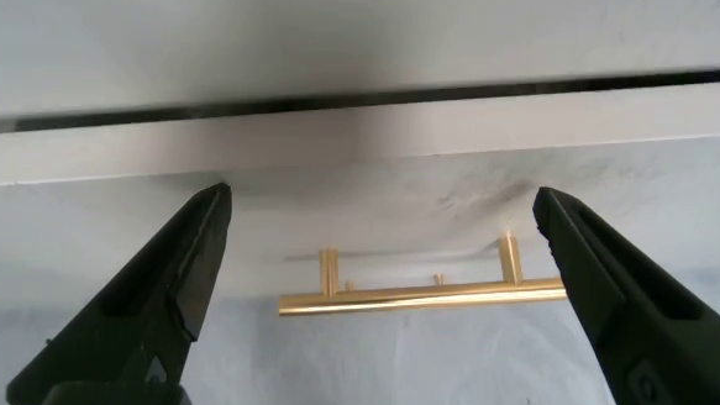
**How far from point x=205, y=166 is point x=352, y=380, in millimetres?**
615 millimetres

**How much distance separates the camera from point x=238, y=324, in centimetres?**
69.2 centimetres

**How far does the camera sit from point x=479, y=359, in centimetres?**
65.2 centimetres

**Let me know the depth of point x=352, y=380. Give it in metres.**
0.657 metres

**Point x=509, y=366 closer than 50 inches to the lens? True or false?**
True

